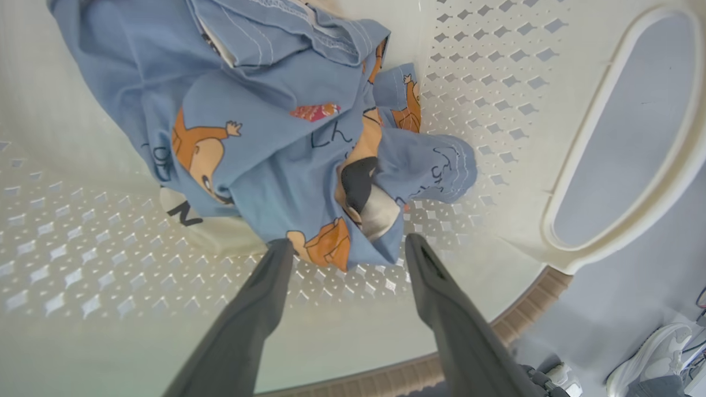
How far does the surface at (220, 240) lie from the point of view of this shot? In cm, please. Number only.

14.6

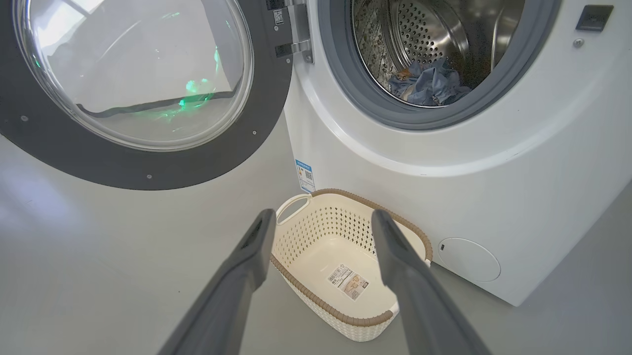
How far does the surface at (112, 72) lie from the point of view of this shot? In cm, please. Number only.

31.0

